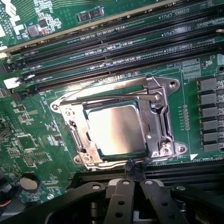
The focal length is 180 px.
Could you check if pixel (204, 109) is closer to the camera than 0.25 m? (yes/no)
Yes.
The green motherboard at (35, 135) — depth in m? Leave out the unit.
0.172
Is the round coin battery at (30, 182) less than 0.09 m from the camera? (yes/no)
No.
Measure the straight-line distance from the round coin battery at (30, 182) to pixel (181, 157). (in m) Leave out the unit.
0.156
Find the distance between the cpu at (116, 128) and the camera. (in m) Leave out the unit.
0.142
Find the real distance, not the image one, between the green motherboard at (35, 135) and the cpu at (116, 128). (in m) Leave out the unit.
0.081
